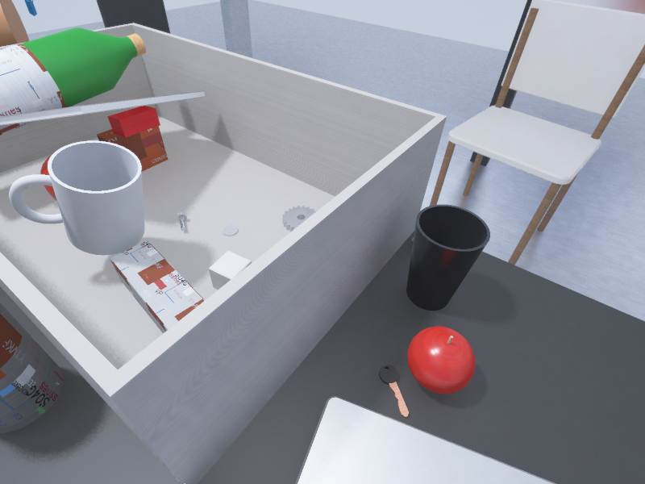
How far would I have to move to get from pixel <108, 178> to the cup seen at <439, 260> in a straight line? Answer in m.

0.375

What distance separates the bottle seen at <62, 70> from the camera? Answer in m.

0.486

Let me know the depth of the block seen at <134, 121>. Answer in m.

0.532

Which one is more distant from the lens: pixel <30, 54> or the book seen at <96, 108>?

pixel <30, 54>

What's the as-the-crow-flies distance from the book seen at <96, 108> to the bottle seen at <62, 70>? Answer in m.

0.150

